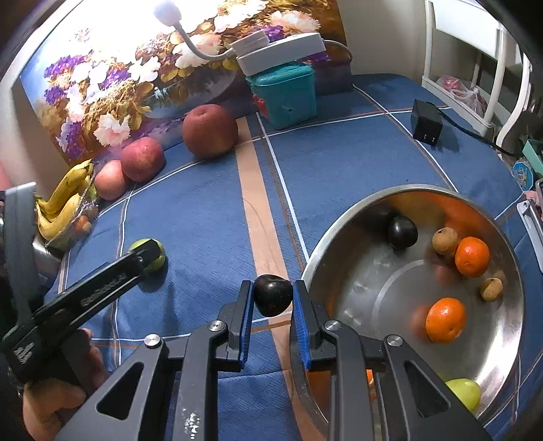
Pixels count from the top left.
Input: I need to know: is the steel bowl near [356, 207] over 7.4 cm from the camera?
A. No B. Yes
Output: B
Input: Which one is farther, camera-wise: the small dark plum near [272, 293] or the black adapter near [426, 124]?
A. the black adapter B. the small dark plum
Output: A
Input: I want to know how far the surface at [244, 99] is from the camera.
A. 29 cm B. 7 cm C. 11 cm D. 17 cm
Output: A
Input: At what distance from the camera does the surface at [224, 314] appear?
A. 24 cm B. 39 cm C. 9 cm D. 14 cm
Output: C
